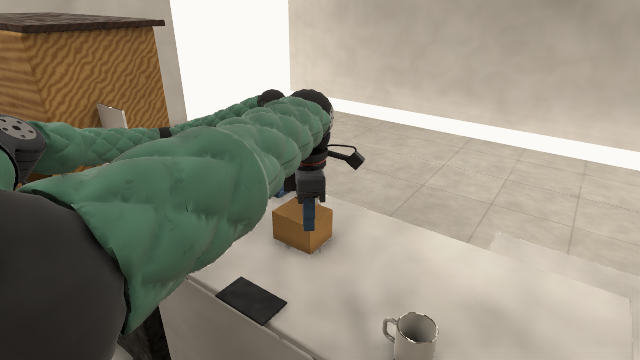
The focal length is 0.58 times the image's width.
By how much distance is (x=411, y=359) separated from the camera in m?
0.81

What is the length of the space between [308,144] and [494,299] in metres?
0.86

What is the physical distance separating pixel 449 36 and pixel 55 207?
556.8cm

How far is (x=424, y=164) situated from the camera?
154.45 inches

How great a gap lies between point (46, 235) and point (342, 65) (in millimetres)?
6318

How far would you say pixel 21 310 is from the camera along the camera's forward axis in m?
0.14

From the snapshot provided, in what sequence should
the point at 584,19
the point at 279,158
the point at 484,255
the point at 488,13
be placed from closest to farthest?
the point at 279,158 < the point at 484,255 < the point at 584,19 < the point at 488,13

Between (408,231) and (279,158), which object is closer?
(279,158)

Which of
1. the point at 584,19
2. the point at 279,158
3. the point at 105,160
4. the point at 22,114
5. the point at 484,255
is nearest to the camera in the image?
the point at 279,158

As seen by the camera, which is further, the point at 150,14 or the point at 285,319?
the point at 150,14

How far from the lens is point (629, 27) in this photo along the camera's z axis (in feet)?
13.06

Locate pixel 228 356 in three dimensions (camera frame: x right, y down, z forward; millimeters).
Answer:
(-284, 547, 1164)

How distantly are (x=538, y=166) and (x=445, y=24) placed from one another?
232.0 centimetres

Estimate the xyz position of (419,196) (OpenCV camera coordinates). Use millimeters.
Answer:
(871, 144, 3286)

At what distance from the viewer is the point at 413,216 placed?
298.3 centimetres

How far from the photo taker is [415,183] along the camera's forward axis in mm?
3517

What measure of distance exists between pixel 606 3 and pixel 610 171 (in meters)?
1.82

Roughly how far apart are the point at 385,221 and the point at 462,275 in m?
0.35

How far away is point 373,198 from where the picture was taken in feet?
10.65

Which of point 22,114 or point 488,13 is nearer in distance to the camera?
point 22,114

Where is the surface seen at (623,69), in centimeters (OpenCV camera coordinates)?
(333.9, -121.5, 412.8)

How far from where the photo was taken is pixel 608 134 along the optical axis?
4410mm

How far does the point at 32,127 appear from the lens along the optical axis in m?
0.87
